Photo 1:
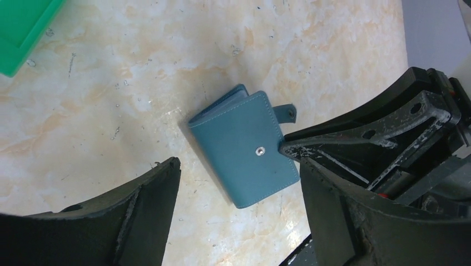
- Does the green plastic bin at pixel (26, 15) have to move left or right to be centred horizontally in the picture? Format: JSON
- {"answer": "right"}
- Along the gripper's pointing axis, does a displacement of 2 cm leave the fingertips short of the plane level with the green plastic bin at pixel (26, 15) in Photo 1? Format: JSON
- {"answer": true}
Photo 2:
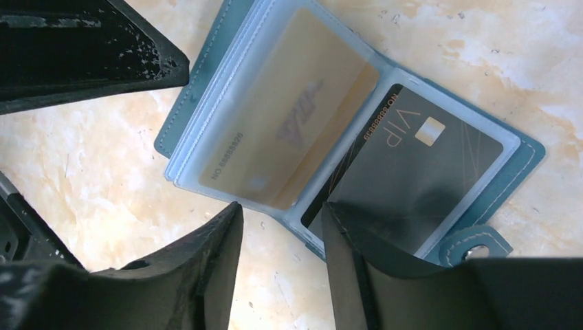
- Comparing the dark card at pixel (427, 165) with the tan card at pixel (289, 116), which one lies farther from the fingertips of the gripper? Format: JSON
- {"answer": "dark card"}
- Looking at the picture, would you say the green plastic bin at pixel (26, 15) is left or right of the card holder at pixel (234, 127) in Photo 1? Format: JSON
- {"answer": "left"}
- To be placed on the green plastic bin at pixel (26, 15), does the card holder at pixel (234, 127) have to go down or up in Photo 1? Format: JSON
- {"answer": "up"}
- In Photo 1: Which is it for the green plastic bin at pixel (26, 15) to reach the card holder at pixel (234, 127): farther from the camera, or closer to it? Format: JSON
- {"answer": "farther"}
